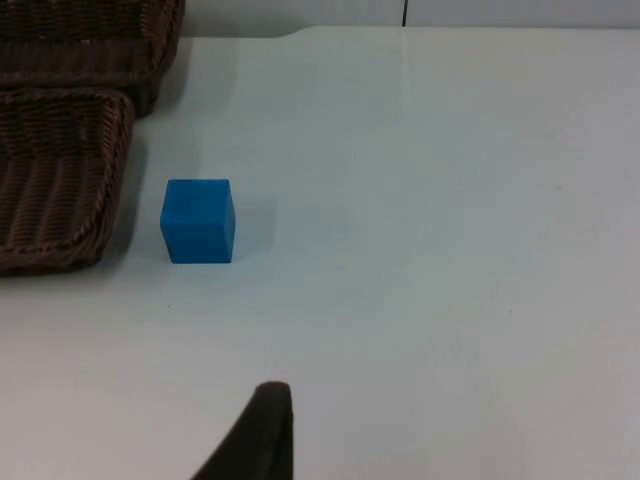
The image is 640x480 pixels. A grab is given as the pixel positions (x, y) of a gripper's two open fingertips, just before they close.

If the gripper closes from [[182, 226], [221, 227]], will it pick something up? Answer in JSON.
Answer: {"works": false, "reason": "too_narrow"}

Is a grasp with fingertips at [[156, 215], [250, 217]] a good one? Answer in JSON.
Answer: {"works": true}

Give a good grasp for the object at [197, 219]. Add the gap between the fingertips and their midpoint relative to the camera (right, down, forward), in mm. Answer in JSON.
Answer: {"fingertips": [[147, 224], [256, 229]], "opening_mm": 90, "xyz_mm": [-95, -25, 500]}

